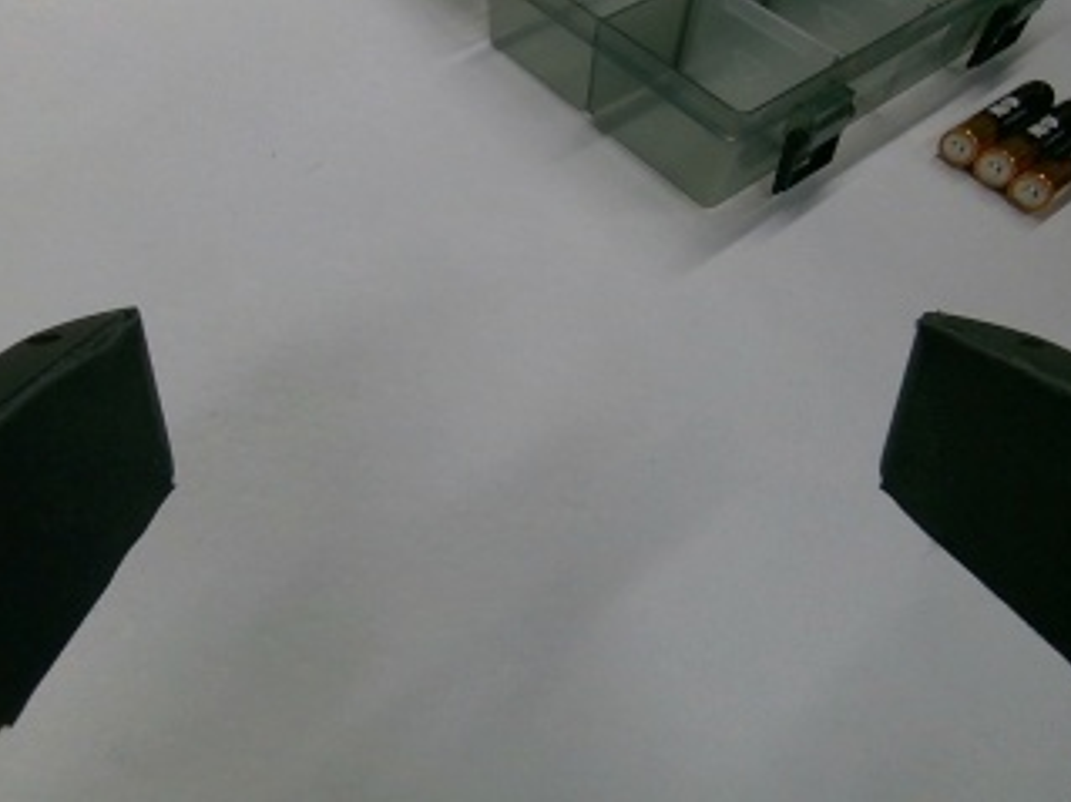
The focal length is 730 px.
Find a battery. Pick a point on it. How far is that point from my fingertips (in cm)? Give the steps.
Where the fingertips would meet: pixel (515, 368), depth ≈ 10.8 cm
Battery: pixel (1018, 105), depth ≈ 26.3 cm
Ahead = object depth − fingertip depth = 26.3 − 10.8 = 15.5 cm
Right of the fingertips ≈ 19.0 cm
Down from the fingertips ≈ -10.3 cm
Total distance = √(ahead² + right² + down²) = √(15.5² + 19.0² + (-10.3)²) = 26.6 cm
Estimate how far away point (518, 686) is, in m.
0.17
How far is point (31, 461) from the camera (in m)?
0.07
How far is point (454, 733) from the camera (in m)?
0.17
